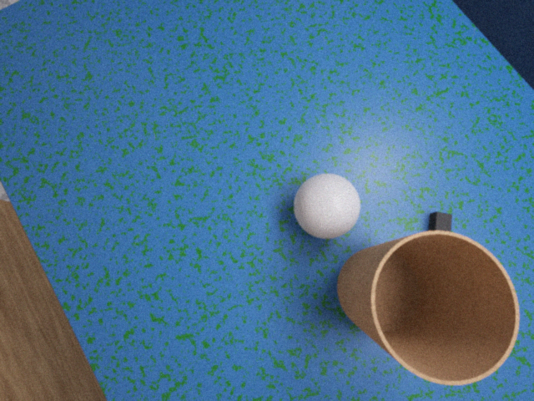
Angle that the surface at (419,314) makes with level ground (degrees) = 86
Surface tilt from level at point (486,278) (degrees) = 88
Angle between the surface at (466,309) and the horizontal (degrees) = 88
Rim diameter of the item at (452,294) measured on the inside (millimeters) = 90
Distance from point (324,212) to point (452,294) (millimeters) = 127
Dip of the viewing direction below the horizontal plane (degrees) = 78
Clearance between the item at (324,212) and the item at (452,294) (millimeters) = 23
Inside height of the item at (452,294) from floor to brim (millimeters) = 115
